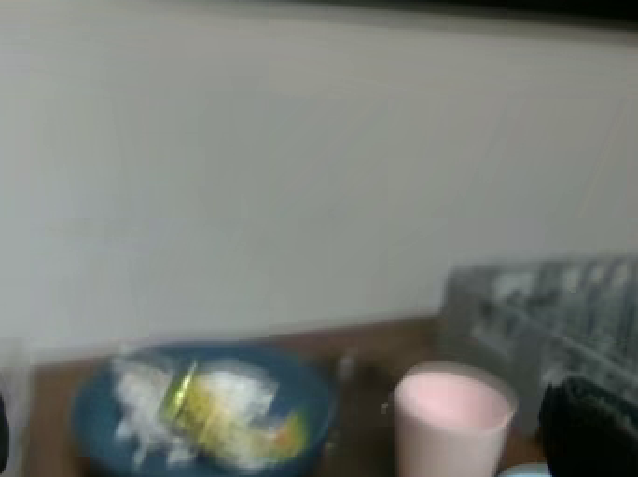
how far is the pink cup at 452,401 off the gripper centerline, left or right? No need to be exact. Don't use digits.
five inches right
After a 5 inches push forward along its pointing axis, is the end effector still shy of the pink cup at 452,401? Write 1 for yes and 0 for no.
1
